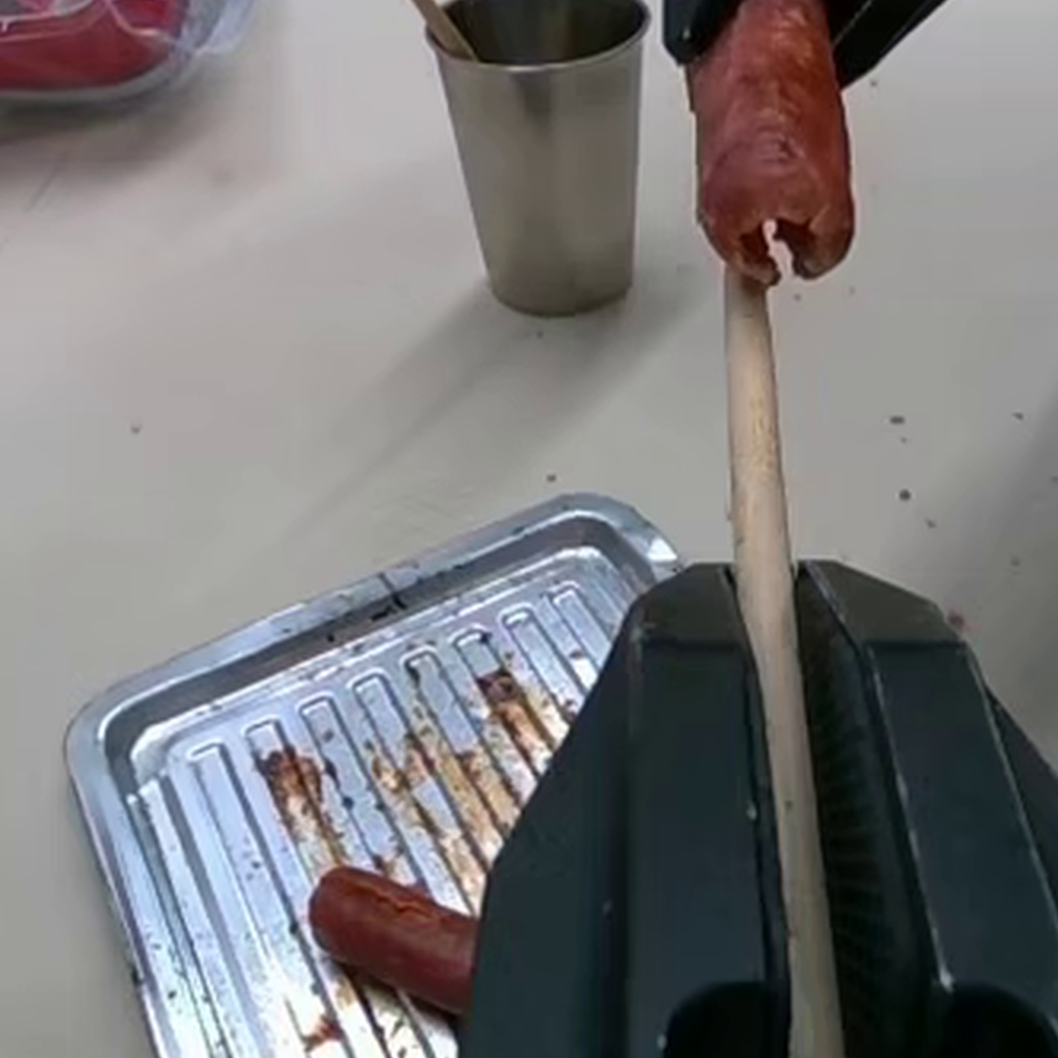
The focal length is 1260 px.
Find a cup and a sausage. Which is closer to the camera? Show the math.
Cup: pixel (544, 109), depth ≈ 34.4 cm
Sausage: pixel (417, 948), depth ≈ 22.0 cm
Comparison: 22.0 < 34.4
Answer: sausage
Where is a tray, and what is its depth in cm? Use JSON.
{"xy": [376, 725], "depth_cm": 27.2}
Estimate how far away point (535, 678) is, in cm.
28.4
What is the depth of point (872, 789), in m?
0.069
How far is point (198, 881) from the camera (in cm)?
24.5
